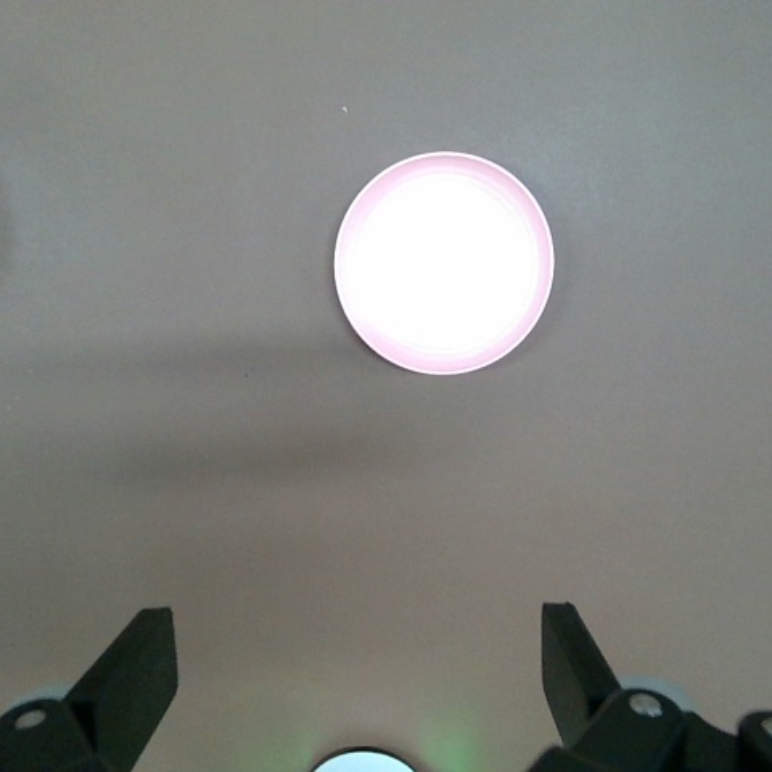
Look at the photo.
**How wide must the gripper open to fit around the pink plate, in mm?**
~196 millimeters

**What's the depth of the pink plate in this frame, in mm?**
~567 millimeters

